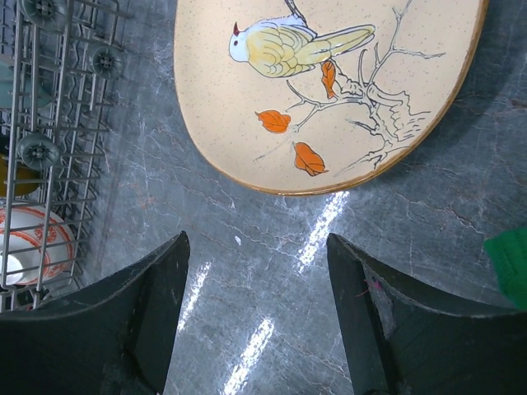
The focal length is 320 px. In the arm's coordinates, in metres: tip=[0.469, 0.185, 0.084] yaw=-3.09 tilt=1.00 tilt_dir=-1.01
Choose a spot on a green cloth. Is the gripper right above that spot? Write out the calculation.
Green cloth: at (506, 250)
Spot straight below the gripper: (324, 227)
Gap right in the image ≈ 0.092 m
Gap up in the image ≈ 0.002 m
Image right, in the arm's axes = (cos(yaw), sin(yaw)) = (cos(-3.09), sin(-3.09)) = (-0.999, -0.052)
Image up, in the arm's axes = (-sin(yaw), cos(yaw)) = (0.052, -0.999)
Move = gap right · image right + gap up · image up = 0.092 · (-0.999, -0.052) + 0.002 · (0.052, -0.999) = (-0.092, -0.007) m
Target = tip + move = (0.469, 0.185) + (-0.092, -0.007) = (0.377, 0.178) m
Distance to move = √((-0.092)² + (-0.007)²) = 0.092 m
Lined up (within 0.02 m)? 0.092 ≥ 0.02, so no
